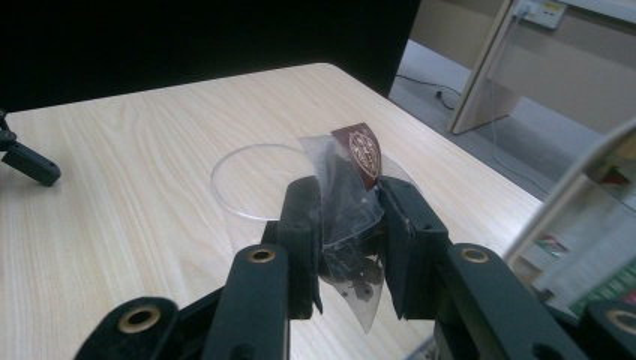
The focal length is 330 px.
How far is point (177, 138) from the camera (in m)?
0.366
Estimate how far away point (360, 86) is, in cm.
52.5
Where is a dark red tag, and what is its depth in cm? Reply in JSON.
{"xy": [356, 132], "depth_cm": 10.8}
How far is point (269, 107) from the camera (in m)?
0.443
